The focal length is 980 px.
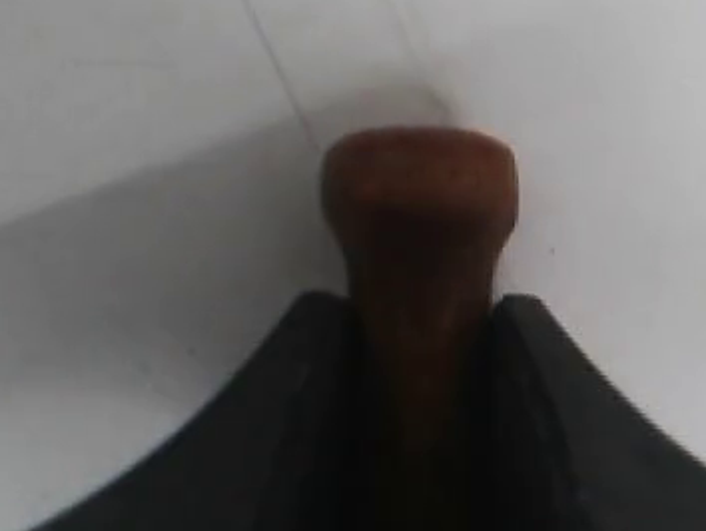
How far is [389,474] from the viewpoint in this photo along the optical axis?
78 millimetres

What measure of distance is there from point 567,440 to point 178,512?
3.1cm

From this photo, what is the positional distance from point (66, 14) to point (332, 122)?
0.120 feet

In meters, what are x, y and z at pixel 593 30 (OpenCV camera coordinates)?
(0.033, -0.032, 0.129)

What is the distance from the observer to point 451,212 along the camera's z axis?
109 millimetres

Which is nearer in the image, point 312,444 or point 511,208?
point 312,444

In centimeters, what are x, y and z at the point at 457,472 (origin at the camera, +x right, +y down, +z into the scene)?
(0.8, 1.6, 7.9)

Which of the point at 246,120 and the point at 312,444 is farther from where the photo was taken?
the point at 246,120

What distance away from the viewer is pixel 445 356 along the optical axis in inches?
3.93

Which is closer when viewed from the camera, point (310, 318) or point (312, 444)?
point (312, 444)

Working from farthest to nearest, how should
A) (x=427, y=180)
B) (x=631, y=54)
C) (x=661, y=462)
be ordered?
1. (x=631, y=54)
2. (x=427, y=180)
3. (x=661, y=462)

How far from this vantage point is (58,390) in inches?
5.02

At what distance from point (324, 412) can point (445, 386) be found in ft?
0.040

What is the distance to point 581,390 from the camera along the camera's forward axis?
9.2 centimetres

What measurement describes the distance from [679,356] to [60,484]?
0.264ft

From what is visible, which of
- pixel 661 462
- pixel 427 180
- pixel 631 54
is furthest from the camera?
pixel 631 54

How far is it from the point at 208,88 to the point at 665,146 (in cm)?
6.2

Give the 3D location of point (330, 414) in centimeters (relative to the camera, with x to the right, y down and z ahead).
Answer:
(-0.2, 1.3, 8.9)

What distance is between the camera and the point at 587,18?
129mm

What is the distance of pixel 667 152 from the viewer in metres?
0.130

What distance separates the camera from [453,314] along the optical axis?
0.110m

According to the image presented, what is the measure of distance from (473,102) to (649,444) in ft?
0.195

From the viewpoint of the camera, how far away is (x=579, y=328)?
131 millimetres
